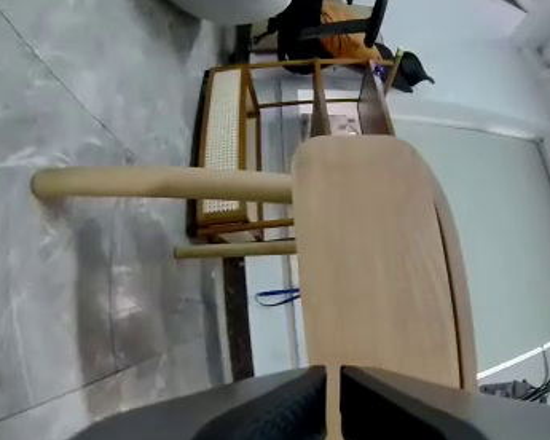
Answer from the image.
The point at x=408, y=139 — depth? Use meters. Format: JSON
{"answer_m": 1.44}

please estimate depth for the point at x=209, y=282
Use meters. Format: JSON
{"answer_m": 0.91}

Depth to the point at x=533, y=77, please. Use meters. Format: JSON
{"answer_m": 1.39}

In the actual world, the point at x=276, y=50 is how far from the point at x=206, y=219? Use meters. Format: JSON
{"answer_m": 1.40}

